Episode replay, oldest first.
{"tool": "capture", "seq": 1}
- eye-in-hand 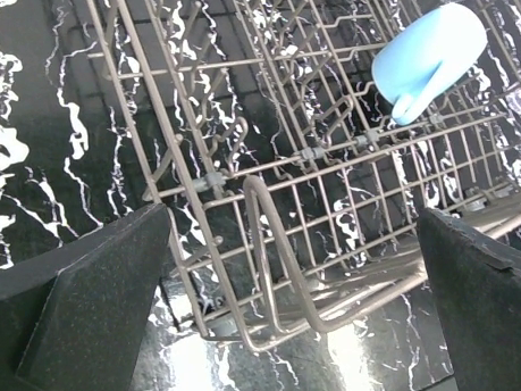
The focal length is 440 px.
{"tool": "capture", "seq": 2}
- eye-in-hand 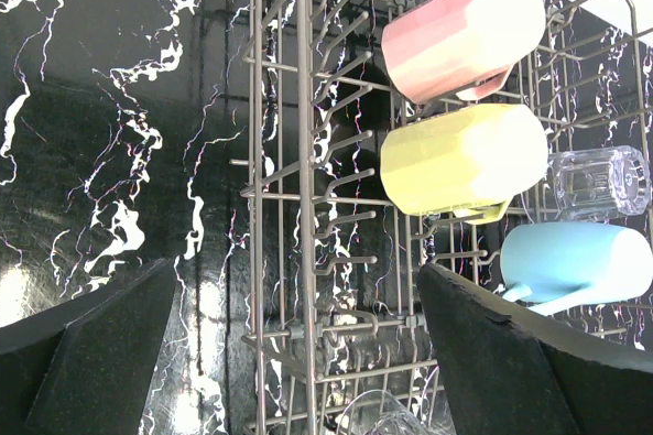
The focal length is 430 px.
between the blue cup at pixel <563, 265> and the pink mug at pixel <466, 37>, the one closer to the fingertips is the pink mug.
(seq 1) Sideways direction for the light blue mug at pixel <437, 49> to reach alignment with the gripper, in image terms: left.
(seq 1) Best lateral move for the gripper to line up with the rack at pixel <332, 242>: right.
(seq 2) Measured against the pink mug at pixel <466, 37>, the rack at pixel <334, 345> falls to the left in the image.
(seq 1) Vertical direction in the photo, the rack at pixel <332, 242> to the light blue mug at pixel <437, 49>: up.
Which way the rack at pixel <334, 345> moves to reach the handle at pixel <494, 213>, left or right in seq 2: right.
